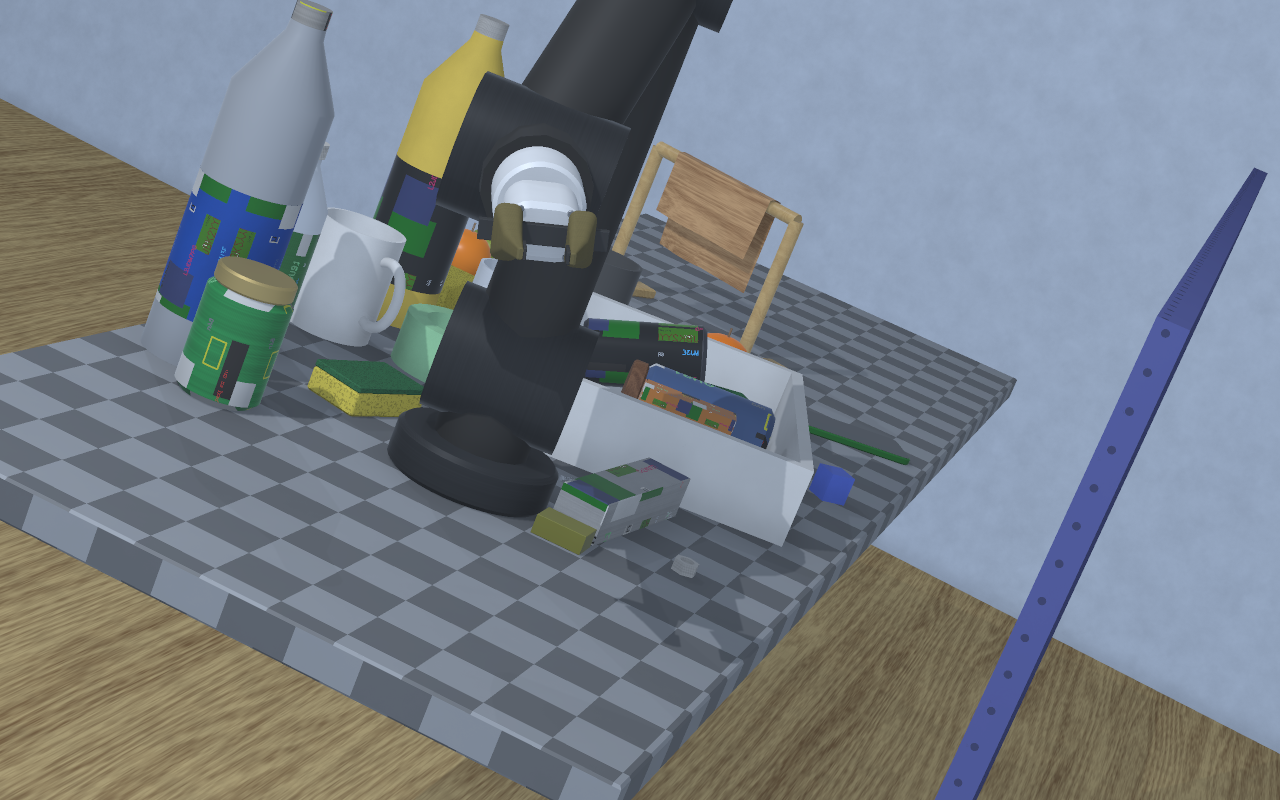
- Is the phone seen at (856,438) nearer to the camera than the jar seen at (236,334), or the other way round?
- the jar
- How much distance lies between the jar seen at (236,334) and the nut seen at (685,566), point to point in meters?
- 0.40 m
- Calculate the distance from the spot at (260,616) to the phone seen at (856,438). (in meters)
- 1.16 m
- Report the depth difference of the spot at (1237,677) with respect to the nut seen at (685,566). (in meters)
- 2.71 m
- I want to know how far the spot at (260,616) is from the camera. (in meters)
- 1.50 m
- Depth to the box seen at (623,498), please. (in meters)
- 1.90 m
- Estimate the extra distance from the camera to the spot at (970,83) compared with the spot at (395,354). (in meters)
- 2.55 m
